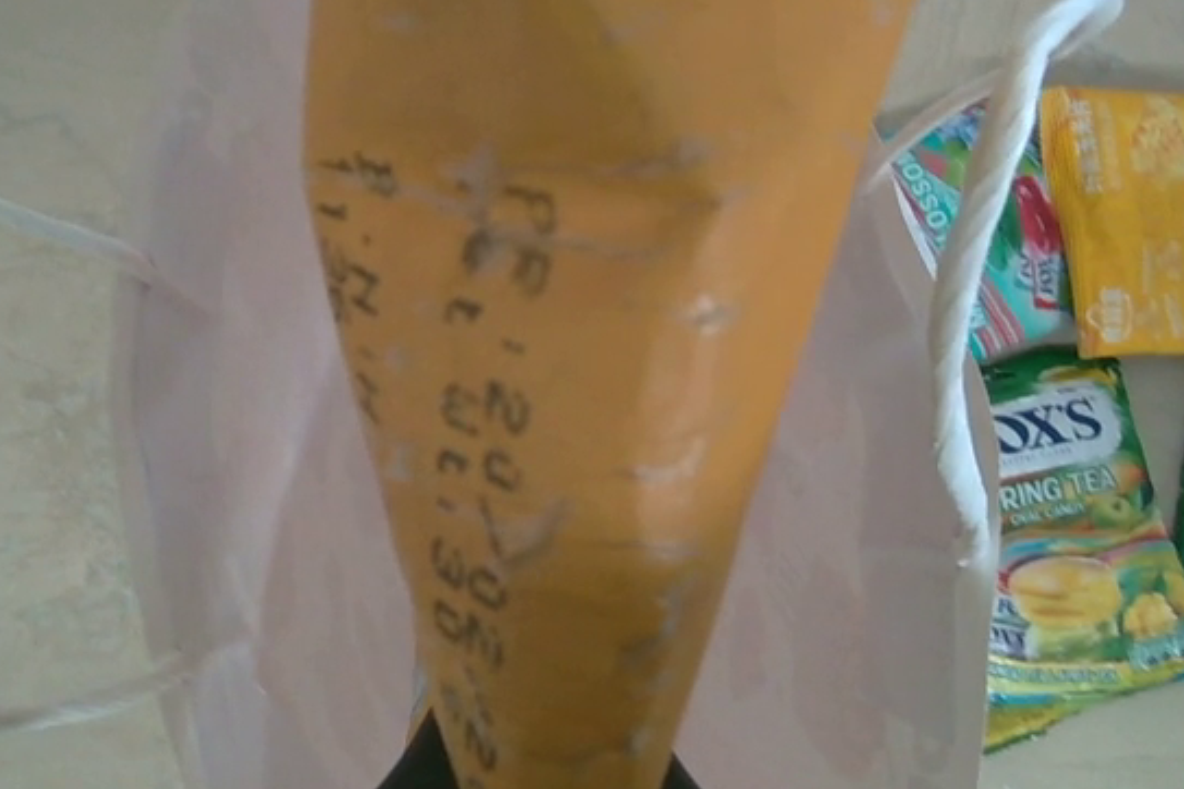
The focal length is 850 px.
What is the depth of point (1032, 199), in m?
0.422
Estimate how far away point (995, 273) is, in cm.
41.2
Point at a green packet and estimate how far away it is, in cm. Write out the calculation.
Location: (1095, 615)
Endpoints: (1019, 358), (1106, 696)
Apparent span = √((1106 − 1019)² + (696 − 358)²) = 349 px
Actual span ≈ 16.0 cm
Depth = focal length × actual span / apparent span = 850 × 16.0 / 349 = 39.0 cm
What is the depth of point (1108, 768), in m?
0.394
